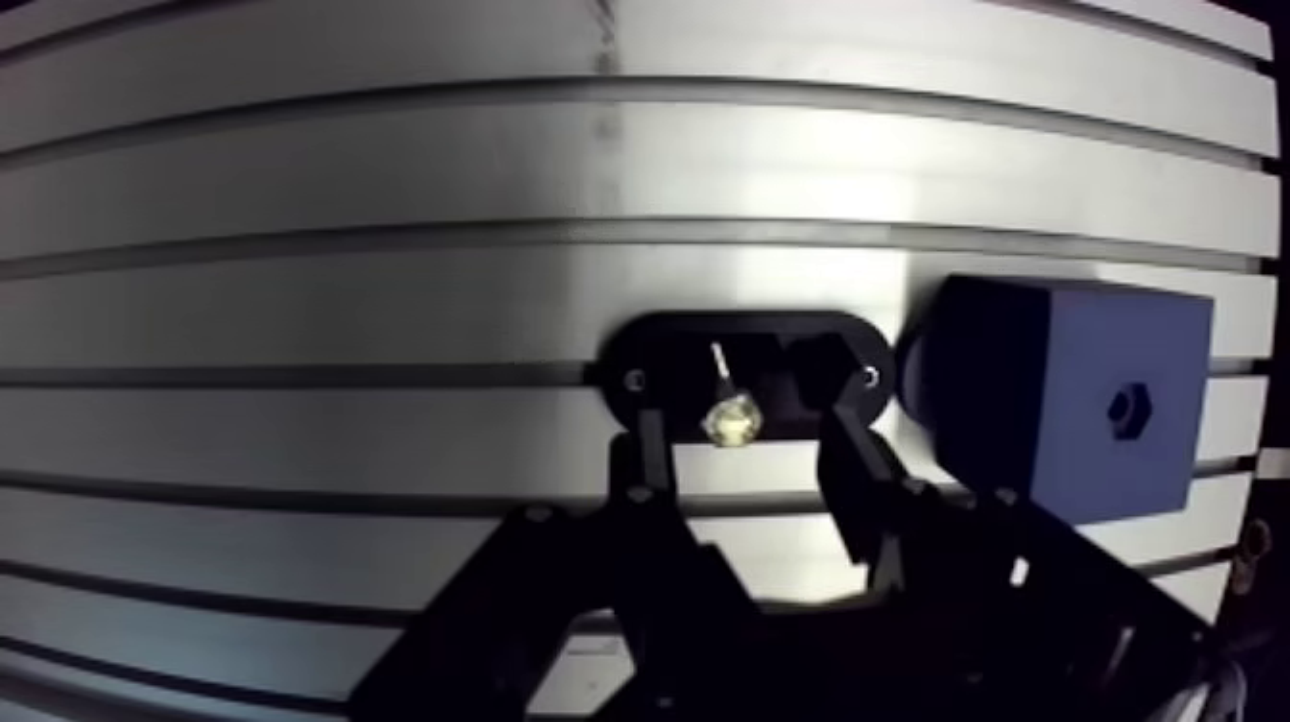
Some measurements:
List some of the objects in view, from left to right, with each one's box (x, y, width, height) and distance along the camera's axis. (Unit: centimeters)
- black oval plate: [591, 311, 304, 131]; 24.5 cm
- blue box: [916, 277, 295, 247]; 19.0 cm

